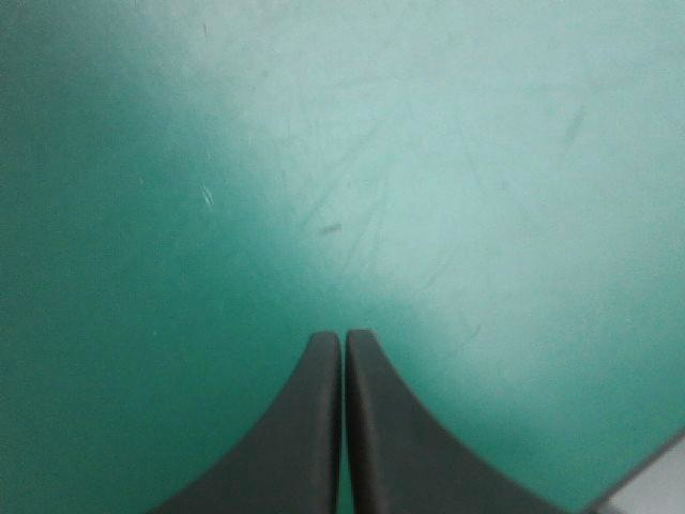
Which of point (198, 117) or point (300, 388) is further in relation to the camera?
point (198, 117)

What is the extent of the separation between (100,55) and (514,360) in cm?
20.4

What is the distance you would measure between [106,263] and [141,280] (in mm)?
16

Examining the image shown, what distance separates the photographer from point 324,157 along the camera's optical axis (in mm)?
208

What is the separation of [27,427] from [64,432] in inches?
0.58

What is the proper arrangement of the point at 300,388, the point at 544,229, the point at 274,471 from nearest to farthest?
the point at 274,471, the point at 300,388, the point at 544,229

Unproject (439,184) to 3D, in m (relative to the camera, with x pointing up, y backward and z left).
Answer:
(0.017, -0.203, -0.039)

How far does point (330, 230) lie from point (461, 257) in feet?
0.167

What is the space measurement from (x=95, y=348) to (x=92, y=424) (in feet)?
0.091

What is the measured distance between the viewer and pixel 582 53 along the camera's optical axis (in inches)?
8.10

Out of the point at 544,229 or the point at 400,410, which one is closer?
the point at 400,410

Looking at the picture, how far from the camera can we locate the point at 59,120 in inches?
8.63

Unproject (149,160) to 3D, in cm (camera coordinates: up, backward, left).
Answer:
(2.8, -21.4, 7.6)

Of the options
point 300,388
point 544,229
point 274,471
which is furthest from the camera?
point 544,229

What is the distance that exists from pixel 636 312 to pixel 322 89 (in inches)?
5.64

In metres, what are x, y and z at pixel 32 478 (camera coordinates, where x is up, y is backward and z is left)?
(-0.092, -0.198, 0.113)

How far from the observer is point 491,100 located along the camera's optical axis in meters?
0.206

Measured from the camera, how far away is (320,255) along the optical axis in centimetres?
20.3

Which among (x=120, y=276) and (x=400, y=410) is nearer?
(x=400, y=410)

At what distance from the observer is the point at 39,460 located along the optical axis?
199 mm

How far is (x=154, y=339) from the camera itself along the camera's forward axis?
20.3 cm

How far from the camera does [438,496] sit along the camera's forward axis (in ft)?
0.198

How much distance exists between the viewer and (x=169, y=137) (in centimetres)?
21.5
